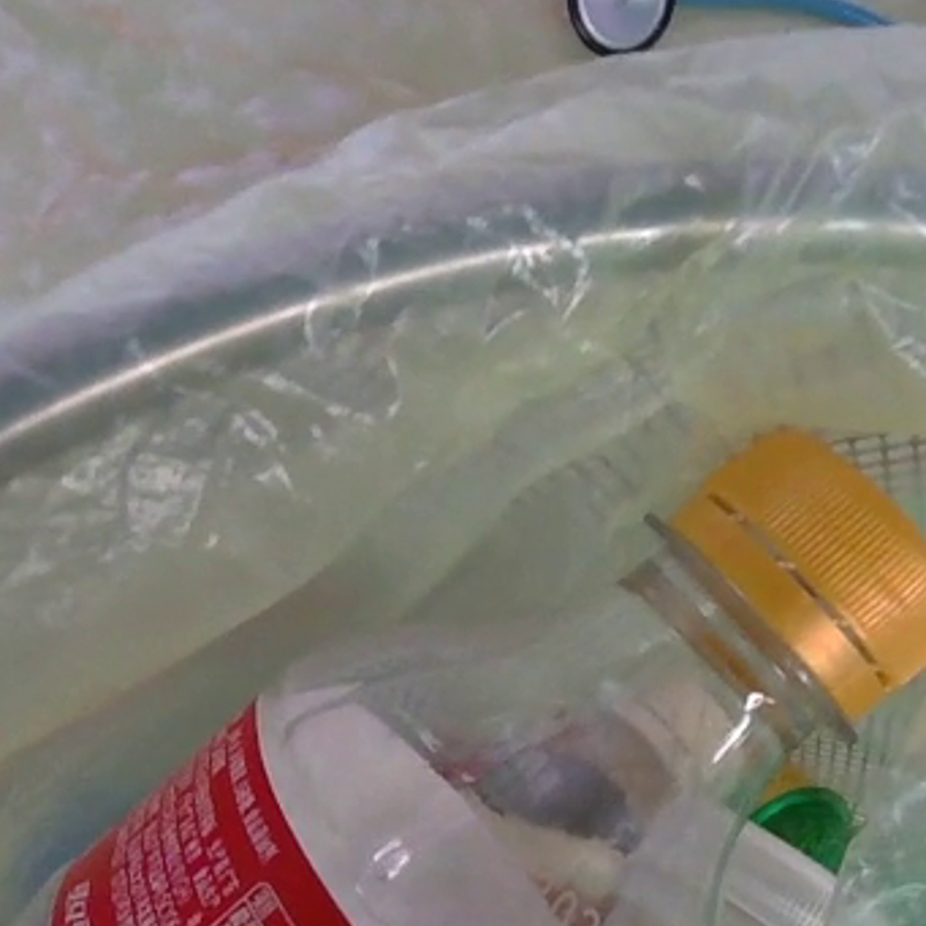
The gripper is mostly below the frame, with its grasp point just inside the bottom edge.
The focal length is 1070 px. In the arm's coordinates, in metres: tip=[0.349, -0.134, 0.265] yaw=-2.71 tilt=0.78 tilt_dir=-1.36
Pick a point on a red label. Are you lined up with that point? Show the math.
Red label: at (205, 864)
Going straight down, the gripper lands at: (454, 919)
Offset right in the picture ≈ -0.022 m
Offset up in the picture ≈ 0.005 m
Picture right, in the arm's axes = (cos(yaw), sin(yaw)) = (cos(-2.71), sin(-2.71)) = (-0.908, -0.418)
Picture up, in the arm's axes = (-sin(yaw), cos(yaw)) = (0.418, -0.908)
Move = offset right × picture right + offset up × picture up = -0.022 × (-0.908, -0.418) + 0.005 × (0.418, -0.908) = (0.022, 0.005) m
New position = tip + move = (0.349, -0.134) + (0.022, 0.005) = (0.371, -0.129) m
Distance to move = √(0.022² + 0.005²) = 0.023 m
Lined up (within 0.02 m)? 0.023 ≥ 0.02, so no
